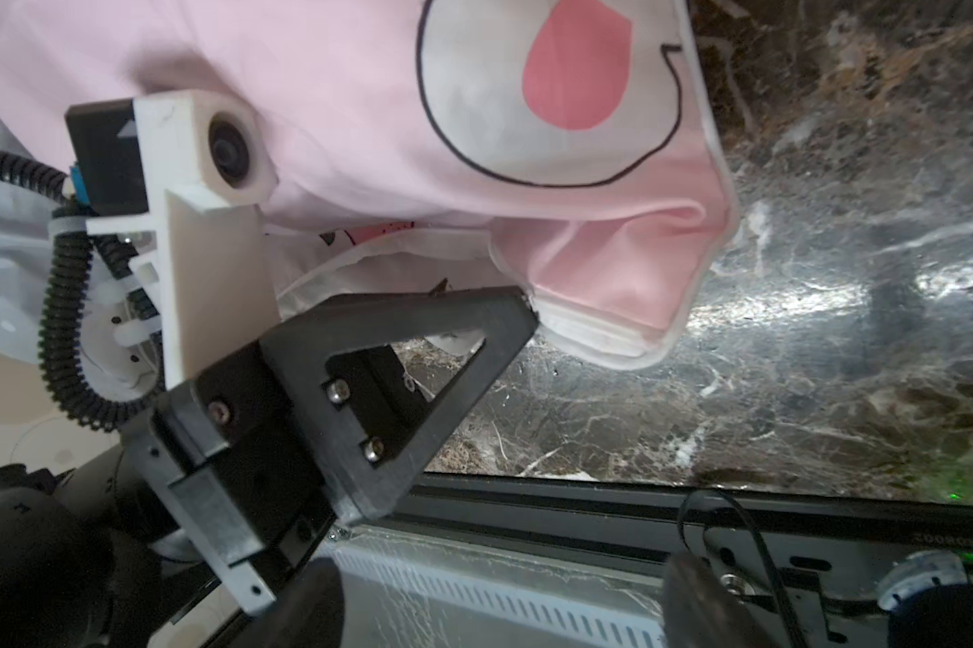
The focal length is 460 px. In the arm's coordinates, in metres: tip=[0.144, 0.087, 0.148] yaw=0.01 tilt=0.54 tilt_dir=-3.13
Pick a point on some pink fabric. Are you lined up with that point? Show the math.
Pink fabric: at (85, 4)
Where the gripper would land: (669, 307)
Offset right in the image ≈ -0.173 m
Offset up in the image ≈ 0.106 m
Image right, in the arm's axes = (cos(yaw), sin(yaw)) = (cos(0.01), sin(0.01)) = (1.000, 0.010)
Image up, in the arm's axes = (-sin(yaw), cos(yaw)) = (-0.010, 1.000)
Move = offset right * image right + offset up * image up = -0.173 * (1.000, 0.010) + 0.106 * (-0.010, 1.000) = (-0.174, 0.104) m
Goal = tip + move = (0.144, 0.087) + (-0.174, 0.104) = (-0.030, 0.191) m
Distance to move = sqrt((-0.174)^2 + 0.104^2) = 0.203 m
Lined up (within 0.02 m)? 0.203 >= 0.02, so no
